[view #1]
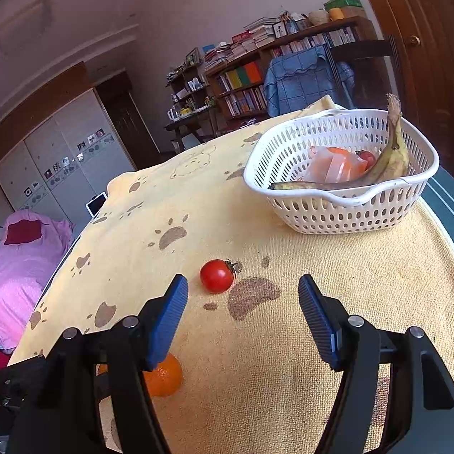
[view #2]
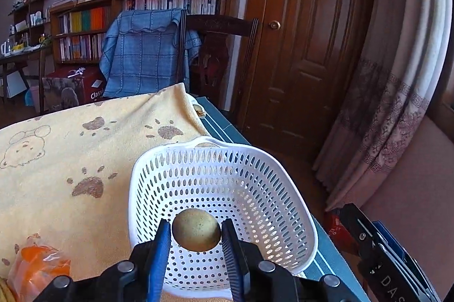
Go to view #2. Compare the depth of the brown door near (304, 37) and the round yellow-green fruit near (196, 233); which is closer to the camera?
The round yellow-green fruit
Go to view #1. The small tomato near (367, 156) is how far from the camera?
Approximately 21.3 cm
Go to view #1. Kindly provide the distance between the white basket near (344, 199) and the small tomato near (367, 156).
Approximately 14.5 cm
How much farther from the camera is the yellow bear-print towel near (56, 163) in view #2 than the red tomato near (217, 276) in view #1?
11.0 cm
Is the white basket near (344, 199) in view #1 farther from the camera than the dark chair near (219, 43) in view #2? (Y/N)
N
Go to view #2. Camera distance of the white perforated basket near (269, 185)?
Approximately 24.5 cm
